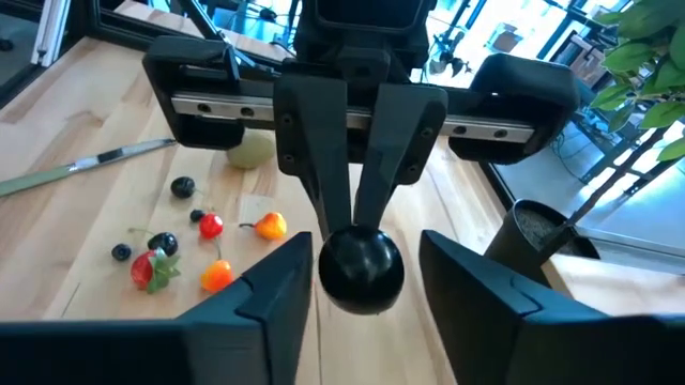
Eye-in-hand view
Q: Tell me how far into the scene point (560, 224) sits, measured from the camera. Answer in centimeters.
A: roughly 45.1 cm
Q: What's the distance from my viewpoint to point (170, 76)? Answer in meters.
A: roughly 0.153 m
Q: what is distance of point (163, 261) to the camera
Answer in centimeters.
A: roughly 30.0 cm
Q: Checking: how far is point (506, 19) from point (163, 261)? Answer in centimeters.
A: roughly 462.9 cm
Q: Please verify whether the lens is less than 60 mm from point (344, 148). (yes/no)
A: no
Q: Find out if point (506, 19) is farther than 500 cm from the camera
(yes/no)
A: no
